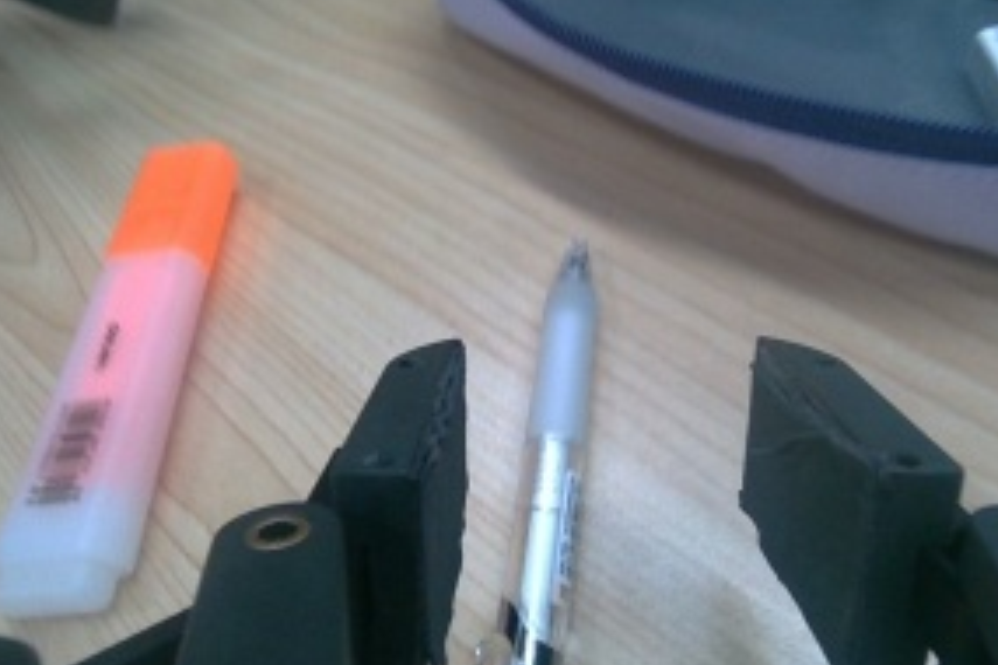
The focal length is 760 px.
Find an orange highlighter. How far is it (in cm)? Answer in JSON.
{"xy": [75, 523], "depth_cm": 13.9}
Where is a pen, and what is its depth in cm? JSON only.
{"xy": [516, 656], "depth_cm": 12.0}
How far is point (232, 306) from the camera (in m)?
0.19
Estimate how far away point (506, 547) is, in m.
0.14
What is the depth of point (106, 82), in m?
0.26
